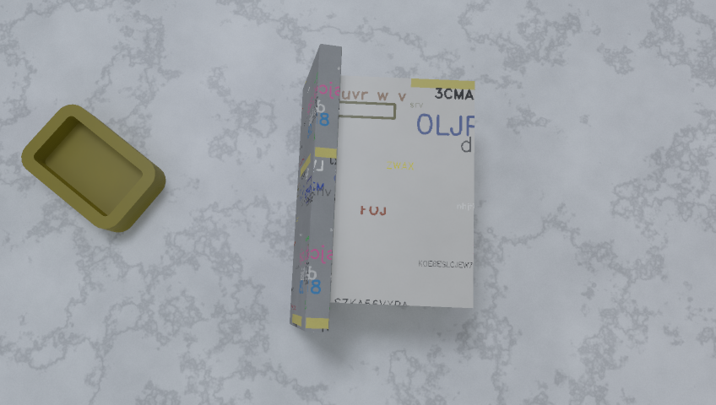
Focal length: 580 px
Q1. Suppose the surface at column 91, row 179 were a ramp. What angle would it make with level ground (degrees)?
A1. 0°.

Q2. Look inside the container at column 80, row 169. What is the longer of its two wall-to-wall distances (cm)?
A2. 7 centimetres.

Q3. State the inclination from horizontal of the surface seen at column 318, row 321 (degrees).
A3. 12°.

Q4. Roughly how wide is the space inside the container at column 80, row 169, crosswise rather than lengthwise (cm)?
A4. 4 centimetres.

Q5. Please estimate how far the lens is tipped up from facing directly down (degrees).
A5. 9°.

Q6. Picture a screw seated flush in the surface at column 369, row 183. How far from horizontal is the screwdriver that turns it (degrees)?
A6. 90°.

